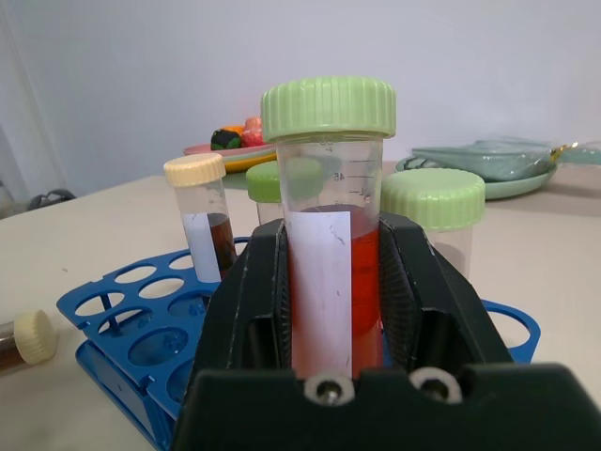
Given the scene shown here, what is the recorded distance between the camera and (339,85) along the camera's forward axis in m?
0.076

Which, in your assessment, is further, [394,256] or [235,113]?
[235,113]

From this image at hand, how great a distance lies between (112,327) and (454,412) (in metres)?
0.208

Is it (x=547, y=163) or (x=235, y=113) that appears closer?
(x=547, y=163)

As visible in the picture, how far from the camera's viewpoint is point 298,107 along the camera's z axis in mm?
78

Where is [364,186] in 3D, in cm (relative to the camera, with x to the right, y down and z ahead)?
(1.5, -0.8, 8.6)

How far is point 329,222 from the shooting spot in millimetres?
83

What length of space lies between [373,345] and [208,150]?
73.3cm

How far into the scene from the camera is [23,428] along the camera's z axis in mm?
200

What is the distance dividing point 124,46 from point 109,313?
94.1 cm

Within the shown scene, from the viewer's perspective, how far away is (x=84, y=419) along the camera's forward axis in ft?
0.659

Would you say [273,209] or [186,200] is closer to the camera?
[273,209]

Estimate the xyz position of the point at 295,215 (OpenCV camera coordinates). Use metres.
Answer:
(0.000, -0.002, 0.086)

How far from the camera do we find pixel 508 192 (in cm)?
42.5

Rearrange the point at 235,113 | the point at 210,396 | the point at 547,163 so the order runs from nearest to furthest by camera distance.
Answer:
the point at 210,396
the point at 547,163
the point at 235,113

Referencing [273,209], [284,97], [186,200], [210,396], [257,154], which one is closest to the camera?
[210,396]

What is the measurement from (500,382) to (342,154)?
0.168ft

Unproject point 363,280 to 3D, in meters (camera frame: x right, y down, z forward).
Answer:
(0.016, 0.013, 0.088)

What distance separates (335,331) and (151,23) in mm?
978

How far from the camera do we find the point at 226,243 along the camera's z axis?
23.2 centimetres

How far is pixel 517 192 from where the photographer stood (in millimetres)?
428

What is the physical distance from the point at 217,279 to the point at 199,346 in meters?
0.170

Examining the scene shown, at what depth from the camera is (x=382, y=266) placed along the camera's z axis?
0.300 ft
